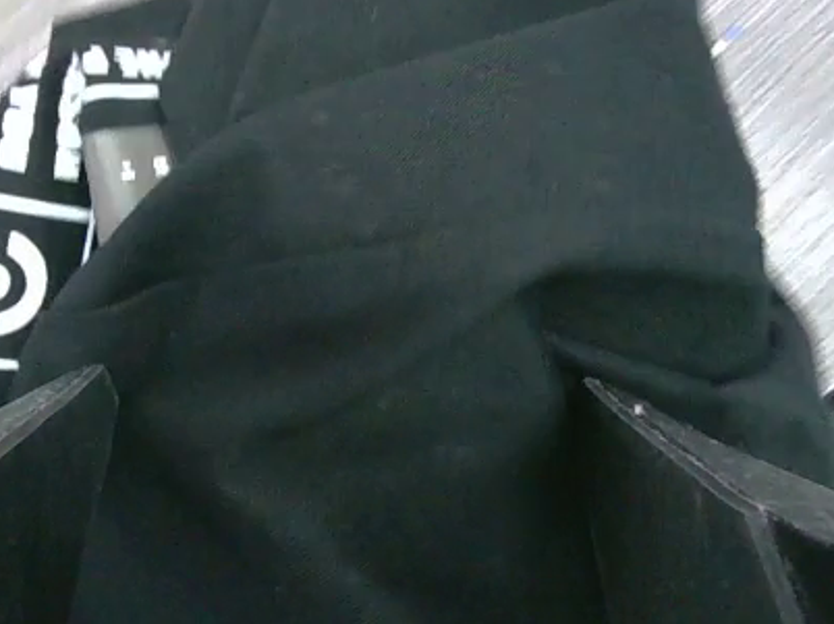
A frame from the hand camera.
**Question:** Lateral offset direction of the black t-shirt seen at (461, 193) relative to the TCP: left or right?
(A) left
(B) right
**Answer:** (B)

**Question:** distance from camera to the black t-shirt?
(A) 5.1 inches
(B) 9.0 inches
(C) 16.0 inches
**Answer:** (A)

